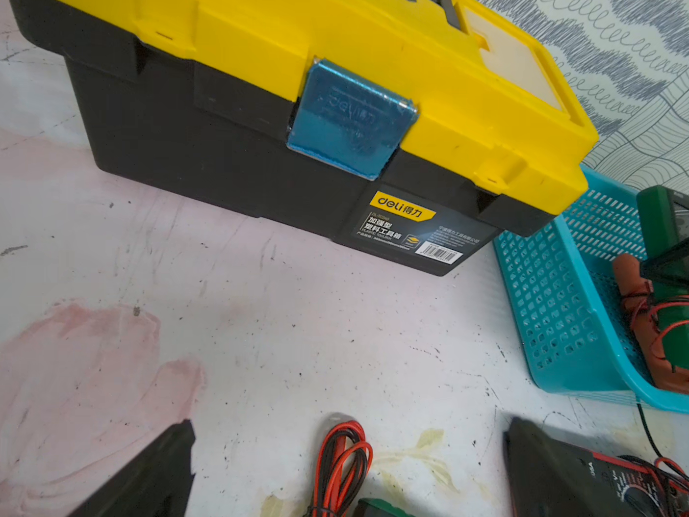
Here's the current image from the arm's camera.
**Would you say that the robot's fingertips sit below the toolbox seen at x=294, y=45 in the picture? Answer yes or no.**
yes

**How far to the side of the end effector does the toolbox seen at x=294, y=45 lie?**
left: 29 mm

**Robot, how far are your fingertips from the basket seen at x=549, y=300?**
290 mm

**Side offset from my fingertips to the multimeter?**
right: 323 mm

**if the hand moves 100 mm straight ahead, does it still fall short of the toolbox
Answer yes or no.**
yes

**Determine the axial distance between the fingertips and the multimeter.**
193 mm

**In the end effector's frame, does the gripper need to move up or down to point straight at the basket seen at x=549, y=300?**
down

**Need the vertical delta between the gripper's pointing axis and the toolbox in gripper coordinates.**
up: 101 mm

